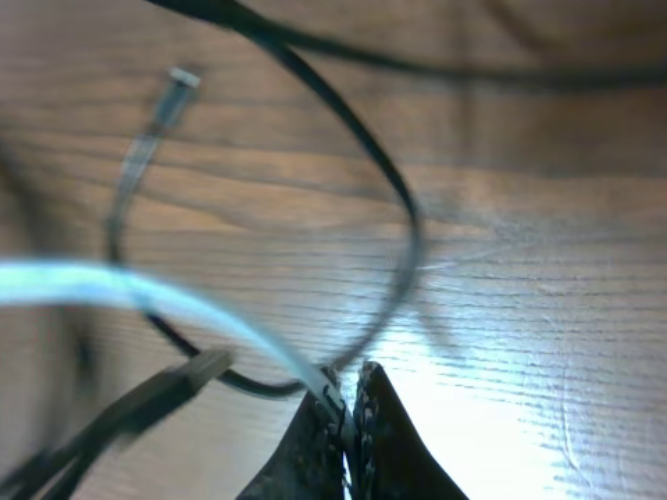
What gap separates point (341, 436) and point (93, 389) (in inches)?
9.48

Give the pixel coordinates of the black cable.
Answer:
(414, 246)

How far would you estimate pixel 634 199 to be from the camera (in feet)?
0.466

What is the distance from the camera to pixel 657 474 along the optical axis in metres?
0.151

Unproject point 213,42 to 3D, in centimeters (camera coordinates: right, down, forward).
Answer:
(-5.2, -9.0, 19.5)

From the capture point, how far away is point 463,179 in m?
0.162

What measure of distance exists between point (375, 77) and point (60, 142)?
6.98 inches

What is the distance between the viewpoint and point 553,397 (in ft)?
0.526

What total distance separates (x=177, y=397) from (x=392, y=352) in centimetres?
12.1

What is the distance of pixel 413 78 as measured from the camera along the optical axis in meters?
0.164

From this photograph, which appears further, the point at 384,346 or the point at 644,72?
the point at 384,346

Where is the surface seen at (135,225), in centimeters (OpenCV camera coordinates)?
(-10.0, -1.2, 22.7)

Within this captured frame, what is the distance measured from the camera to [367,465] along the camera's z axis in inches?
2.40

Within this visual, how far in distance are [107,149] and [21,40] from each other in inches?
3.26

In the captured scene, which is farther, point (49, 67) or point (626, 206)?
point (49, 67)

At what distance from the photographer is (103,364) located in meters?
0.251

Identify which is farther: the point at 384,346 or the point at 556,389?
the point at 384,346

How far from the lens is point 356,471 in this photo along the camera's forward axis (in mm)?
61
